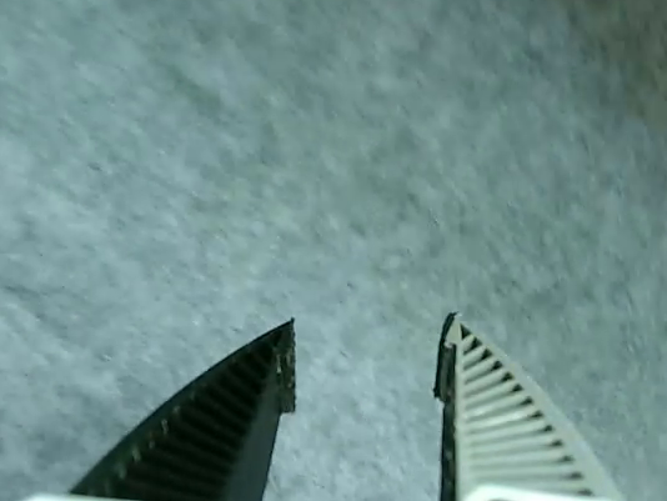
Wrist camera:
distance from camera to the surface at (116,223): 16.0 centimetres
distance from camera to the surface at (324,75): 17.4 centimetres
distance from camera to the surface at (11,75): 15.2 centimetres
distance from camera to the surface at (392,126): 18.0 centimetres
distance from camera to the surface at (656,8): 20.4 centimetres
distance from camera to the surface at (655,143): 20.6 centimetres
